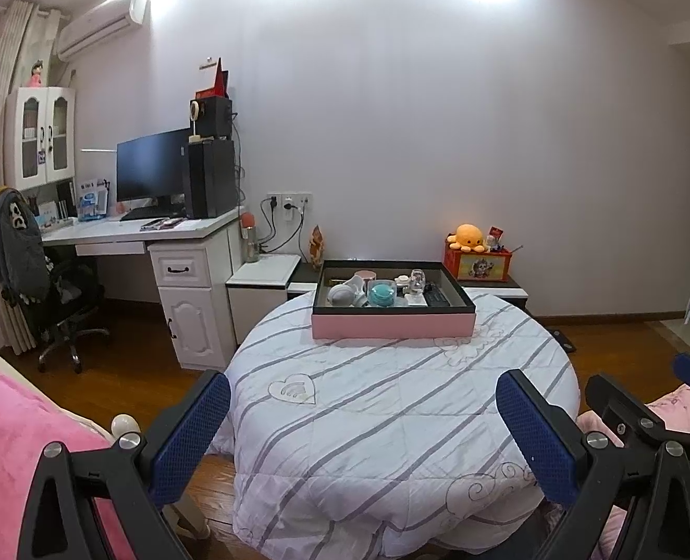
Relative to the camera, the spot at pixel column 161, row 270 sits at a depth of 128 cm.
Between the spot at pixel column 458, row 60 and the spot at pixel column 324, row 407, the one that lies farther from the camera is the spot at pixel column 458, row 60.
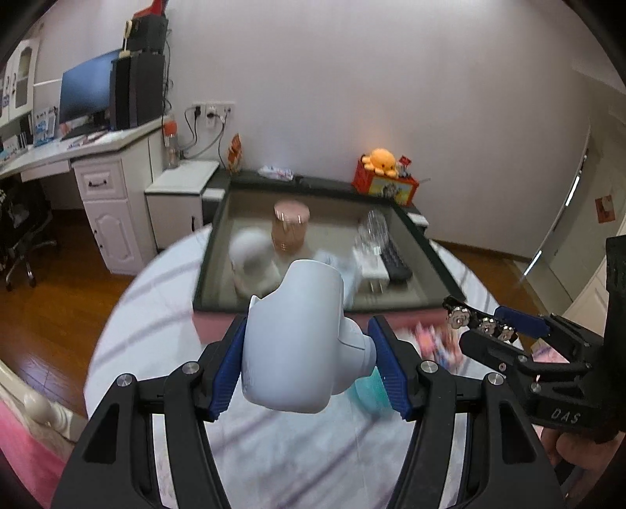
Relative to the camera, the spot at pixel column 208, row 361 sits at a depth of 8 cm.
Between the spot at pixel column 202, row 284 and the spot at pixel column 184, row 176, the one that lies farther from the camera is the spot at pixel column 184, row 176.
